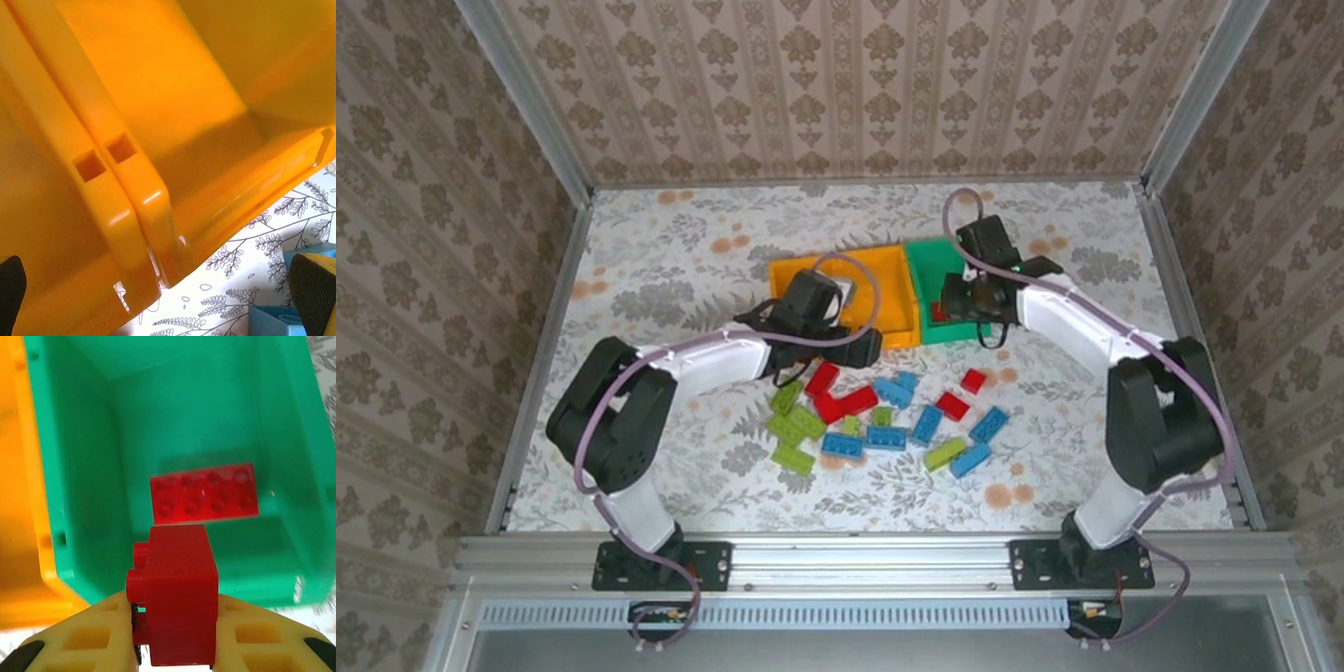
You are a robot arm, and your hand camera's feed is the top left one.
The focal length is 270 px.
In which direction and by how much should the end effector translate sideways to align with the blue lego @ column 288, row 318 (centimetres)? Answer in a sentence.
The side offset from the fingertips to the blue lego @ column 288, row 318 works out to 7 cm right.
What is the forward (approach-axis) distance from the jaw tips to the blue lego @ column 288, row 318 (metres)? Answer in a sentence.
Looking down the gripper's axis, the fingertips are behind the blue lego @ column 288, row 318 by 0.02 m.
